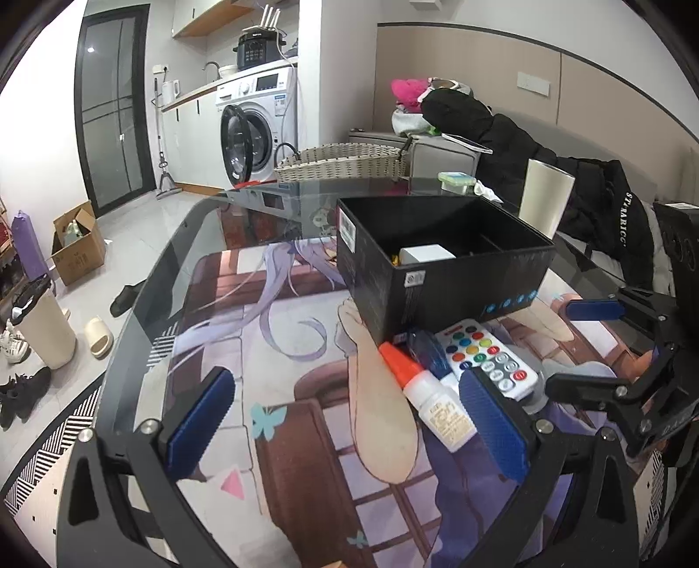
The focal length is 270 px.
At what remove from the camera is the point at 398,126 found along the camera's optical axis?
3.406 ft

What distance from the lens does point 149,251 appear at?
120.2 centimetres

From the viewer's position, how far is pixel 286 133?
1.09 m

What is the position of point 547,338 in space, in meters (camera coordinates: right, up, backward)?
(0.187, -0.045, -0.198)

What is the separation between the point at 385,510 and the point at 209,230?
0.40 meters

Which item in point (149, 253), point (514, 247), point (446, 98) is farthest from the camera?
point (149, 253)

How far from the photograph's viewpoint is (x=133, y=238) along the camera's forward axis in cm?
134.9

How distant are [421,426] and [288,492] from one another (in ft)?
0.28

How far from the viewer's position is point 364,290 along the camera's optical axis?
0.653 feet

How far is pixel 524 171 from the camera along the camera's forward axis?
694 millimetres

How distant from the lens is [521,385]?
0.399ft

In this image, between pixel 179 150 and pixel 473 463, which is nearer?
pixel 473 463

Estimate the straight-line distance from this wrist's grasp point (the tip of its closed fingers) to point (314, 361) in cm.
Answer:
5.9

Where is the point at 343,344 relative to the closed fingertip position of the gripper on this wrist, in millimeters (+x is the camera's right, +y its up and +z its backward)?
(-3, -5, -66)

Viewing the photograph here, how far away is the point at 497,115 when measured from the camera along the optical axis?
75.5cm

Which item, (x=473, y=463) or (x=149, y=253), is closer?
(x=473, y=463)

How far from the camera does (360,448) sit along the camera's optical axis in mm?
134

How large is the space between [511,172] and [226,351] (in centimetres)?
87.9

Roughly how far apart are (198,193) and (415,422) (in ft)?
7.93

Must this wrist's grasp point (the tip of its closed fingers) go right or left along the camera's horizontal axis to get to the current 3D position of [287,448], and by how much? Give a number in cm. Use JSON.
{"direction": "left", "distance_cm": 3.4}

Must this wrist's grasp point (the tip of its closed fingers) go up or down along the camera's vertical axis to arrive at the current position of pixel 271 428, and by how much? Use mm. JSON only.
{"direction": "down", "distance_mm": 48}

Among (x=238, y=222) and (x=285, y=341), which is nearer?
(x=285, y=341)

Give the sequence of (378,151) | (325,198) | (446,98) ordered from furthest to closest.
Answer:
(378,151) → (446,98) → (325,198)

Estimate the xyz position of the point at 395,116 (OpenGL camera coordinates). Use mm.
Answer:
(219, 808, -1044)

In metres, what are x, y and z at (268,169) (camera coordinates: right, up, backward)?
(-0.411, 0.623, -1.242)

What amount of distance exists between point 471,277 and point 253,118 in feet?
4.58

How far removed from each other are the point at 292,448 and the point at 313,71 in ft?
4.22
